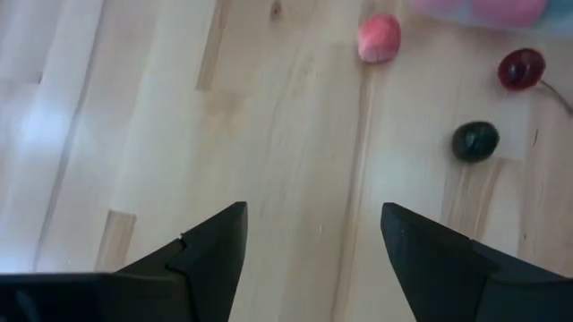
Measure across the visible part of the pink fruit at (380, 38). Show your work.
Physical size ≈ 2.6 cm
Edge pixels: (357, 38), (400, 38)
Size in pixels = 400 − 357 = 43 px
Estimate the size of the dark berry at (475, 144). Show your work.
Physical size ≈ 2.3 cm
Edge pixels: (475, 122), (475, 162)
Size in pixels = 162 − 122 = 40 px
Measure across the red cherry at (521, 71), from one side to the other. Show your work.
Physical size ≈ 2.2 cm
Edge pixels: (515, 51), (527, 87)
Size in pixels = √((527 − 515)² + (87 − 51)²) = 38 px
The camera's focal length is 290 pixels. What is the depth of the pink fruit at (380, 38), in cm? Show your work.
Depth = focal length × physical size / size in pixels = 290 × 2.6 / 43 = 17.5 cm
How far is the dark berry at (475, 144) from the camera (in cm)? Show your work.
Depth = focal length × physical size / size in pixels = 290 × 2.3 / 40 = 16.7 cm
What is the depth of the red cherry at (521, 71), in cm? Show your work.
Depth = focal length × physical size / size in pixels = 290 × 2.2 / 38 = 16.8 cm
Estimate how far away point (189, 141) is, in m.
0.20
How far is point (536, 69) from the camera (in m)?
0.16
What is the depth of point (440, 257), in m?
0.07
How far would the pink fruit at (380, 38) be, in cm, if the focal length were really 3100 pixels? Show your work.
Depth = focal length × physical size / size in pixels = 3100 × 2.6 / 43 = 187.4 cm
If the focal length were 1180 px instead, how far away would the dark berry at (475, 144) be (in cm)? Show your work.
Depth = focal length × physical size / size in pixels = 1180 × 2.3 / 40 = 67.8 cm
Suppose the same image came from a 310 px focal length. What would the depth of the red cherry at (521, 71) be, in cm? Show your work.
Depth = focal length × physical size / size in pixels = 310 × 2.2 / 38 = 17.9 cm
